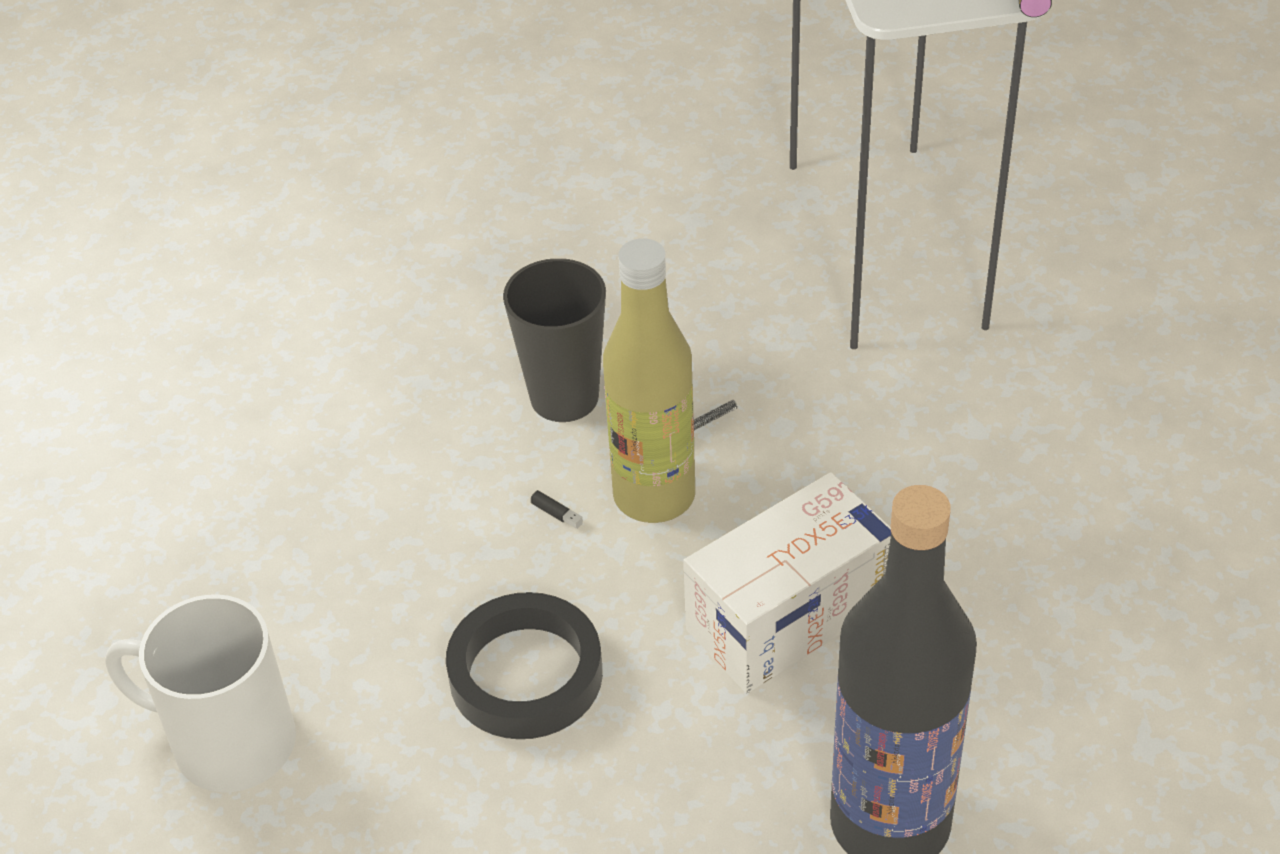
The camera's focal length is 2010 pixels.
Input: Determine whether the spot at pixel (x=621, y=410) is positioned at a distance of less than 0.6 metres from the camera. Format: JSON
Output: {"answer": false}
Input: More than 0.84 metres between the camera and the cup at (x=558, y=351)? Format: JSON
Output: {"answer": true}
Input: Give the depth of the spot at pixel (x=1139, y=106) relative to the camera. (Unit: metres) Format: JSON
Output: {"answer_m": 1.72}
